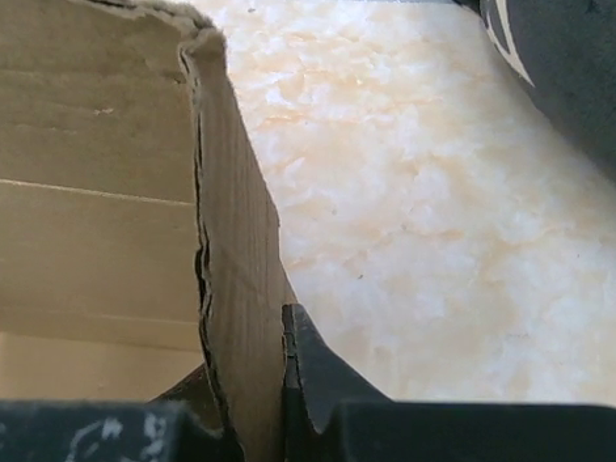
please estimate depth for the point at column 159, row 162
5.2 inches, roughly.

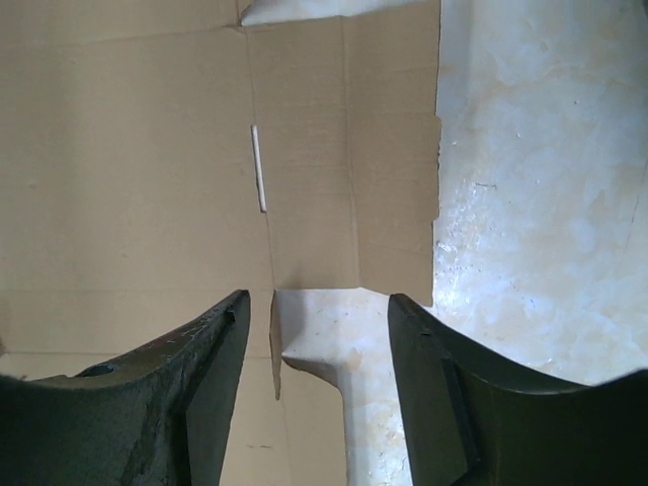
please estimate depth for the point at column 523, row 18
8.9 inches, roughly.

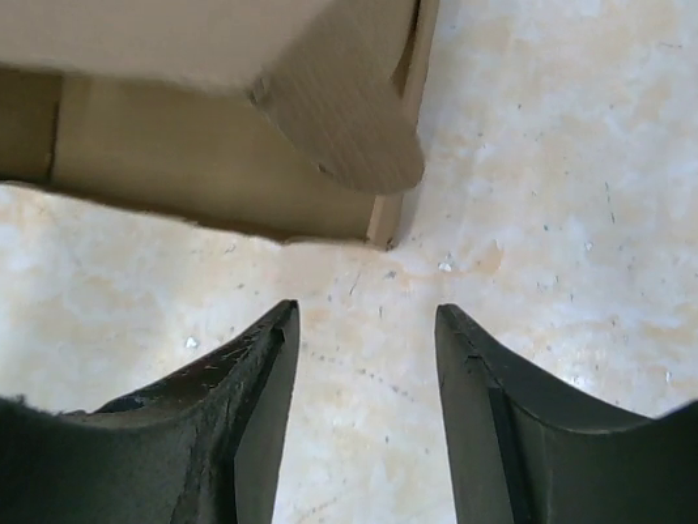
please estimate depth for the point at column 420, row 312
12.2 inches, roughly.

